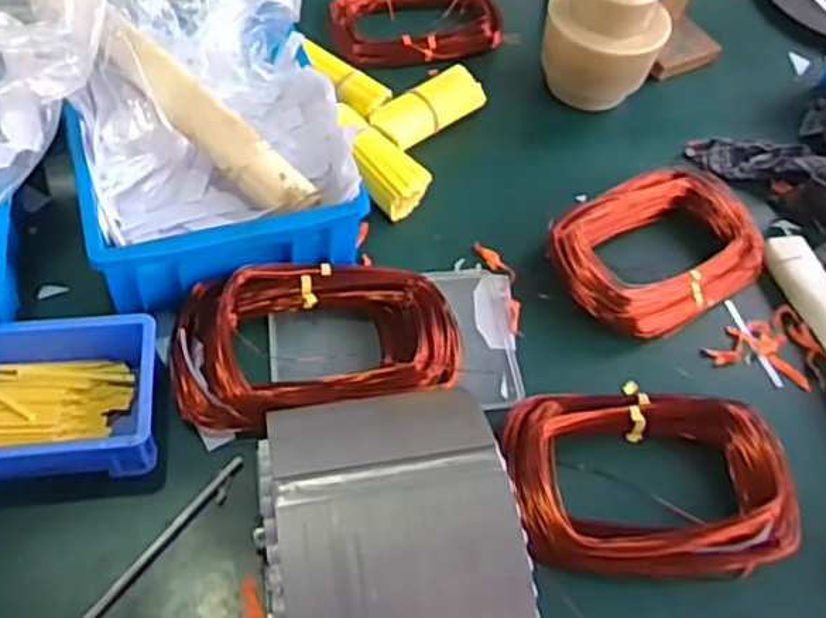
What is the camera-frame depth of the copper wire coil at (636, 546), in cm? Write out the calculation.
Edges: (510, 478), (792, 478)
True size across the line of sight: about 19.2 cm
Apparent size = 792 - 510 = 282 px
Focal length: about 800 px
Distance = focal length * true size / apparent size = 800 * 19.2 / 282 = 54.5 cm
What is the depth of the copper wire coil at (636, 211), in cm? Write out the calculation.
Edges: (572, 299), (738, 199)
True size across the line of sight: about 16.1 cm
Apparent size = sqrt((738 - 572)^2 + (299 - 199)^2) = 194 px
Distance = focal length * true size / apparent size = 800 * 16.1 / 194 = 66.4 cm
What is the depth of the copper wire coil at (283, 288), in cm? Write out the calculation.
Edges: (170, 374), (450, 308)
True size across the line of sight: about 20.9 cm
Apparent size = sqrt((450 - 170)^2 + (374 - 308)^2) = 288 px
Distance = focal length * true size / apparent size = 800 * 20.9 / 288 = 58.1 cm
